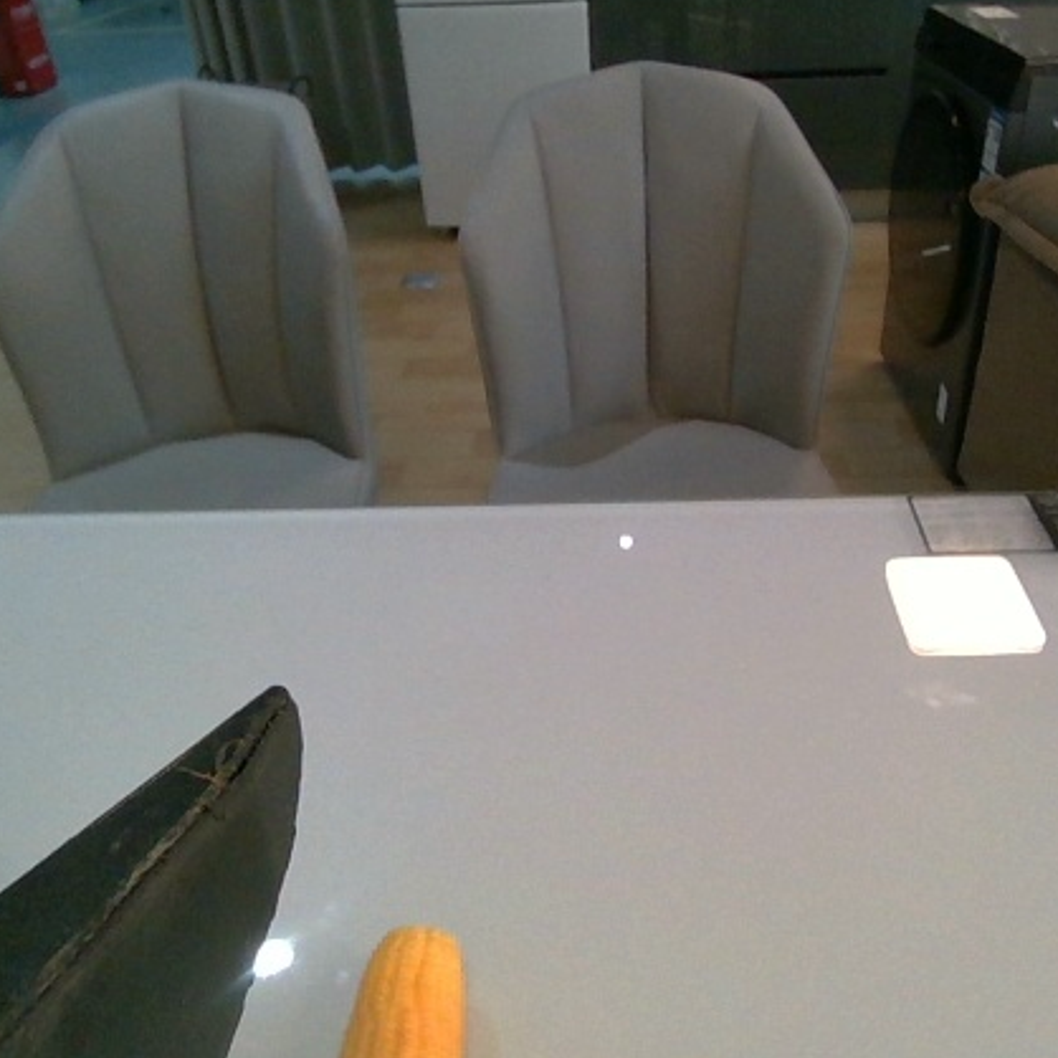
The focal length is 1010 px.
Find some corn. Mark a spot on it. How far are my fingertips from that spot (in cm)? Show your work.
Where the fingertips would meet: at (710, 732), depth ~ 10.0 cm
Corn: at (403, 1051), depth ~ 36.3 cm
Ahead = object depth - fingertip depth = 36.3 - 10.0 = 26.3 cm
Right of the fingertips ~ -9.0 cm
Down from the fingertips ~ 17.6 cm
Straight-line distance = sqrt(ahead**2 + right**2 + down**2) = sqrt(26.3**2 + (-9.0)**2 + 17.6**2) = 32.9 cm
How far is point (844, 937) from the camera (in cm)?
46.7
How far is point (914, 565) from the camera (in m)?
0.713
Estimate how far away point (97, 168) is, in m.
1.174
